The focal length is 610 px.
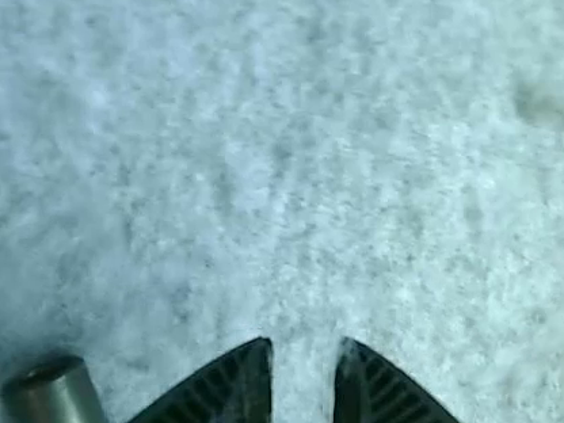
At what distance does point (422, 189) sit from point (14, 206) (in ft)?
0.339

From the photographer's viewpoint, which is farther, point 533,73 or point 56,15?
point 533,73

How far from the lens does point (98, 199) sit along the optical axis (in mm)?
141

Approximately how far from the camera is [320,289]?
163mm

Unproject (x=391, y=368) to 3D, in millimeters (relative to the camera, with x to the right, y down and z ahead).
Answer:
(20, 29, 112)

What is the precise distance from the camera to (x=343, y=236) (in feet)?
0.538

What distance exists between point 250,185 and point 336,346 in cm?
5.1

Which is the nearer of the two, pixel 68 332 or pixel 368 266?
pixel 68 332

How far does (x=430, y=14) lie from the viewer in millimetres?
167

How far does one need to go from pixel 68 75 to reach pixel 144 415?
0.077 metres

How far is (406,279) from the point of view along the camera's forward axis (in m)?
0.172

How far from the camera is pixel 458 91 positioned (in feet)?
0.567

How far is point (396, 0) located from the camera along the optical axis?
0.163 meters

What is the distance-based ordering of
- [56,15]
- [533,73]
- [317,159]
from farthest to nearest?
1. [533,73]
2. [317,159]
3. [56,15]

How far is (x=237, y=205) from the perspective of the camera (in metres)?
0.153

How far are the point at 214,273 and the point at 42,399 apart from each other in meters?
0.047

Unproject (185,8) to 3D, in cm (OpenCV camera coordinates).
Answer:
(-2.2, -4.6, 14.4)
